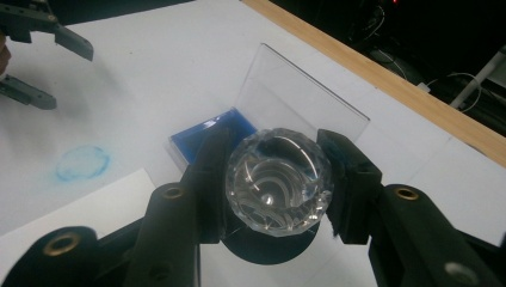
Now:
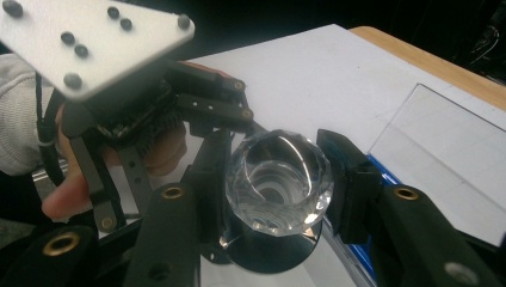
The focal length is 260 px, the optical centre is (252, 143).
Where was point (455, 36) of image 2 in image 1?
[350, 13]
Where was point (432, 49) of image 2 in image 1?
[334, 25]
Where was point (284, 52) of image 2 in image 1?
[174, 19]
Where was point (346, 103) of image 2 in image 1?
[227, 68]
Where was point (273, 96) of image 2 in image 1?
[157, 63]
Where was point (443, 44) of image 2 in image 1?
[342, 20]
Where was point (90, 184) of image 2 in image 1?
out of view
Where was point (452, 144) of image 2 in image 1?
[310, 99]
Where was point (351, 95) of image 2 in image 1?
[232, 60]
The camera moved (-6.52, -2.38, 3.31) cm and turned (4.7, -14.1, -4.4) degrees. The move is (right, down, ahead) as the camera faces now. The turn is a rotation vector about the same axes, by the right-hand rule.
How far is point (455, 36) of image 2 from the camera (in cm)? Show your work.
In image 1: (350, 13)
Lens distortion: small
With the camera's turn undone = (350, 13) rotated by (-4.7, 14.1, 4.4) degrees = (437, 34)
Parallax in x = 437 - 455 = -18 px
Pixels from centre = 437 - 252 = 185 px
Depth = (focal length × move right - pixels from centre × move ahead) / parallax = (260 × (-6.52) - 185 × 3.31) / (-18) = (-1695.2 - 612.35) / (-18) = -2307.55 / (-18) = 128.2 cm
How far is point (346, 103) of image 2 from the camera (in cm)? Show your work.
In image 1: (227, 68)
Lens distortion: small
With the camera's turn undone = (227, 68) rotated by (-4.7, 14.1, 4.4) degrees = (296, 91)
Parallax in x = 296 - 346 = -50 px
Pixels from centre = 296 - 252 = 44 px
Depth = (focal length × move right - pixels from centre × move ahead) / parallax = (260 × (-6.52) - 44 × 3.31) / (-50) = (-1695.2 - 145.64) / (-50) = -1840.84 / (-50) = 36.8 cm
